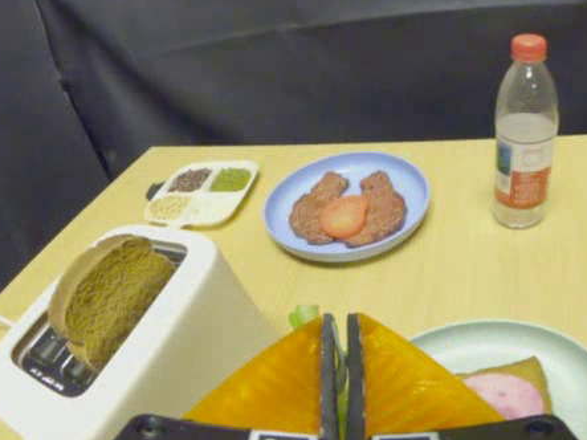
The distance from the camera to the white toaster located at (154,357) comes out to 216 millimetres.
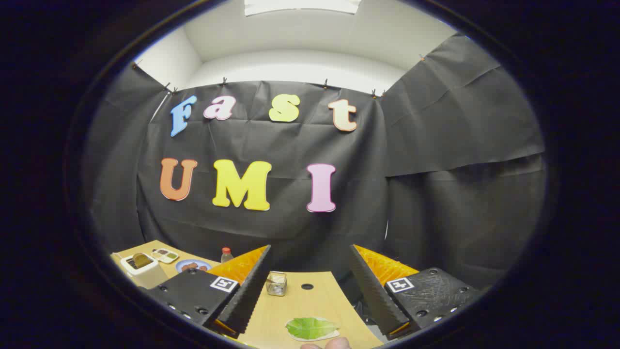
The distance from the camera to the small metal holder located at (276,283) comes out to 474 millimetres.
